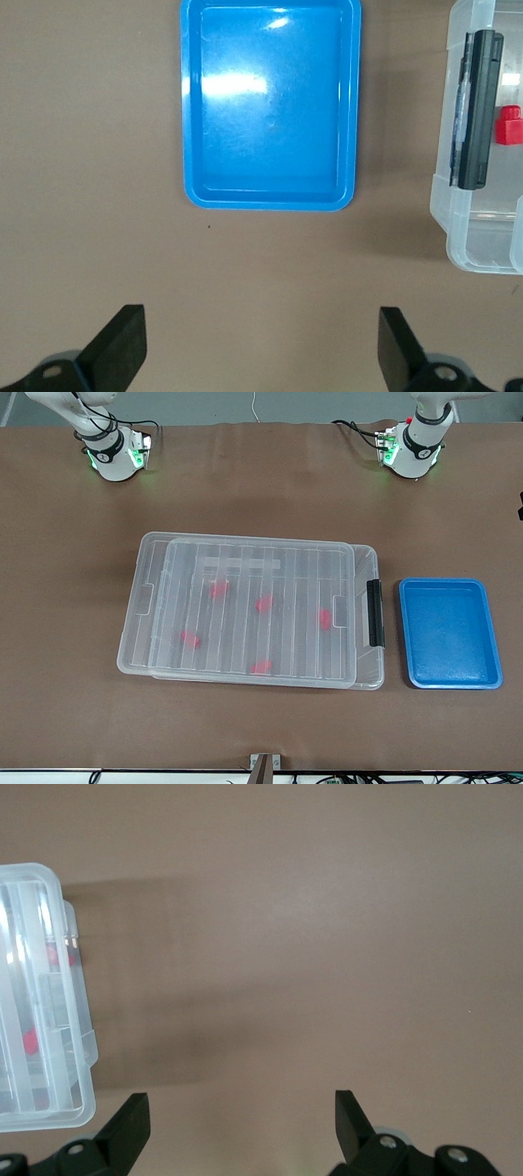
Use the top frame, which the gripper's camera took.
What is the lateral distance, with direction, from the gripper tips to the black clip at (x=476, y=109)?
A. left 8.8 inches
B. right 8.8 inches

B. right 8.8 inches

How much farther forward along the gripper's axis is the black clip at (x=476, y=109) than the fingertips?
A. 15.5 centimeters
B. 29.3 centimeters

B. 29.3 centimeters

